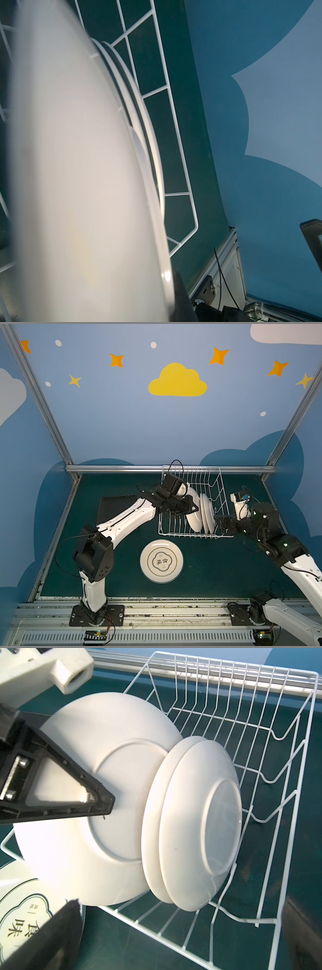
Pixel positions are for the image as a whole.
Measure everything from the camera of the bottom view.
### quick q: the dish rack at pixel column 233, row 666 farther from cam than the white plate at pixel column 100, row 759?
Yes.

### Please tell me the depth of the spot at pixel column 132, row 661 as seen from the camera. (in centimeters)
51.4

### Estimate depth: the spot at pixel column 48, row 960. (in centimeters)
8.6

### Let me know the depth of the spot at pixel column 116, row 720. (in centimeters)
19.0

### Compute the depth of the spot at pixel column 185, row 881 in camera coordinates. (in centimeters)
23.5

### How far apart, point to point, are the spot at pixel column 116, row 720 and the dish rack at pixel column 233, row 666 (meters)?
0.349

